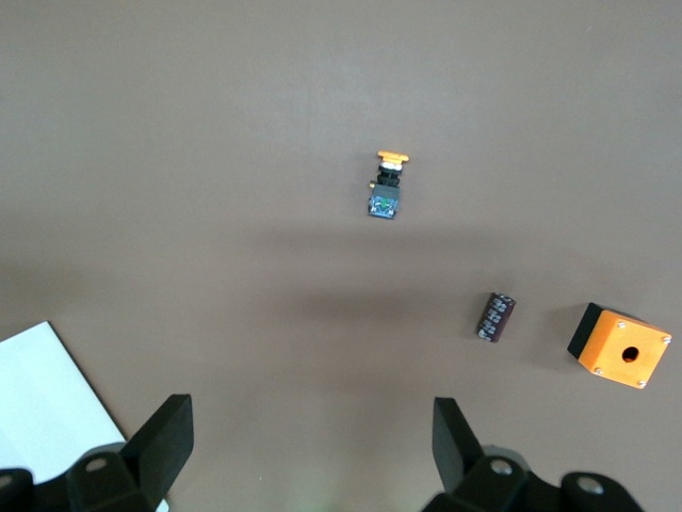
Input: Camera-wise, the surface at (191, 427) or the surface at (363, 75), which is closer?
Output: It's the surface at (191, 427).
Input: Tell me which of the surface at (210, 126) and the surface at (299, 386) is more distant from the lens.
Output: It's the surface at (299, 386).
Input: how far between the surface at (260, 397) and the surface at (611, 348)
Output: 48.0cm or so.
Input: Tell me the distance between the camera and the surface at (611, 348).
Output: I'd say 50.9cm.
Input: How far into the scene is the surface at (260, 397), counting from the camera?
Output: Depth: 61.7cm.
